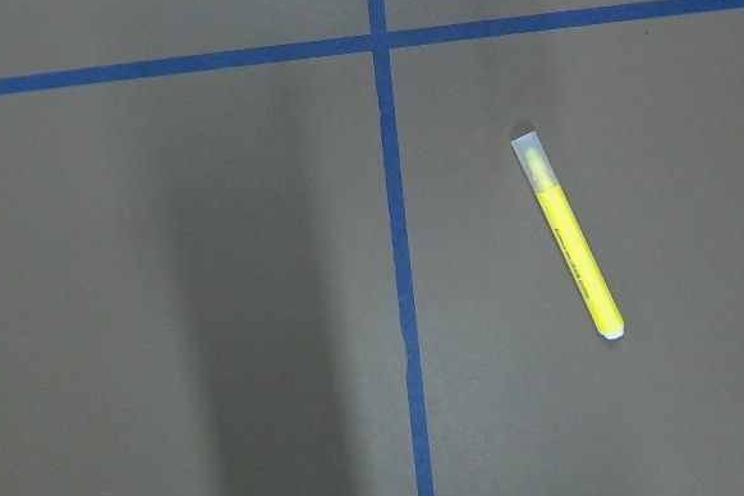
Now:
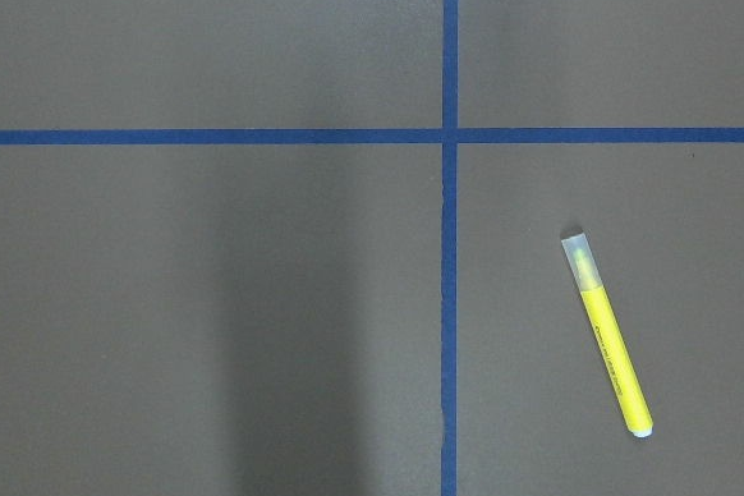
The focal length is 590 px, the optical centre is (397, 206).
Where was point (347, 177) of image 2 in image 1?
[274, 99]
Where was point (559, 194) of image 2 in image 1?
[503, 93]
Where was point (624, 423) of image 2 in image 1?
[594, 327]
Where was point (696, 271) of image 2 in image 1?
[657, 159]
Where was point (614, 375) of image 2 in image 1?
[579, 277]
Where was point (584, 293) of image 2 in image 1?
[540, 195]
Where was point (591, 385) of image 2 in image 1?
[556, 291]
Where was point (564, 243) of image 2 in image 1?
[514, 144]
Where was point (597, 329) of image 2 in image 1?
[557, 231]
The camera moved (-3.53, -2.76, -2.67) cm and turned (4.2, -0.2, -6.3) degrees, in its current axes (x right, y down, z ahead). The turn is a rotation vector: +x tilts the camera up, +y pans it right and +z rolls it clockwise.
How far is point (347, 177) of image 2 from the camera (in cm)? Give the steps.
Match in image 1: (274, 99)
Lens distortion: small
With the camera's turn undone = (274, 99) rotated by (-4.2, 0.2, 6.3) degrees = (287, 131)
Shift in x = 287 - 347 = -60 px
Pixels from centre = 287 - 397 = -110 px
Depth = (focal length * move right - pixels from centre * move ahead) / shift = (590 * (-3.53) - (-110) * (-2.67)) / (-60) = (-2082.7 - 293.7) / (-60) = -2376.4 / (-60) = 39.6 cm
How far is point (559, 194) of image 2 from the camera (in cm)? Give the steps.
Match in image 1: (503, 93)
Lens distortion: small
With the camera's turn undone = (503, 93) rotated by (-4.2, 0.2, 6.3) degrees = (513, 149)
Shift in x = 513 - 559 = -46 px
Pixels from centre = 513 - 397 = 116 px
Depth = (focal length * move right - pixels from centre * move ahead) / shift = (590 * (-3.53) - 116 * (-2.67)) / (-46) = (-2082.7 - (-309.72)) / (-46) = -1772.98 / (-46) = 38.5 cm
